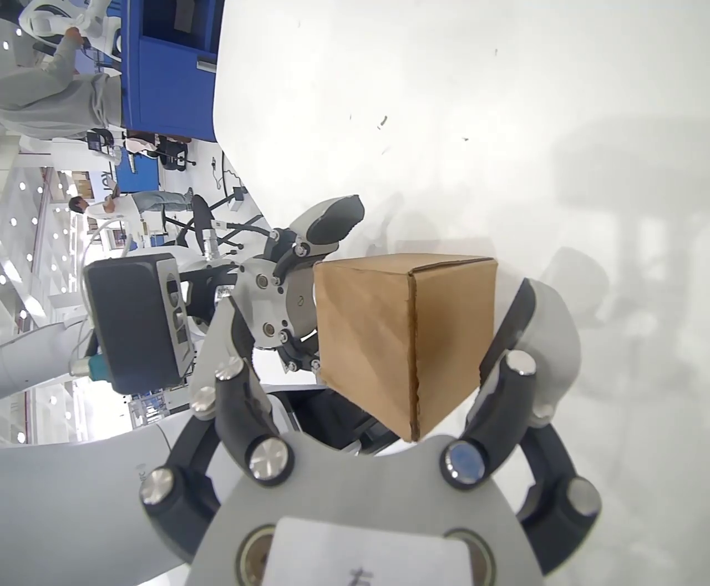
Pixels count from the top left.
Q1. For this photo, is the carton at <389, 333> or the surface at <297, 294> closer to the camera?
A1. Looks like the carton at <389, 333>.

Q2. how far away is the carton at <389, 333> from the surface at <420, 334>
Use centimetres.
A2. Roughly 1.5 cm.

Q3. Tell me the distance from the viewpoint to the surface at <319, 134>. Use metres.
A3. I'd estimate 0.273 m.

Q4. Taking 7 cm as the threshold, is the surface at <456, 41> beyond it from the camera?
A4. yes

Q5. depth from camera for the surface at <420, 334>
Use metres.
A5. 0.116 m from the camera.

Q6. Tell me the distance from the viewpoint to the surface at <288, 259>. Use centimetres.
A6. Approximately 18.5 cm.

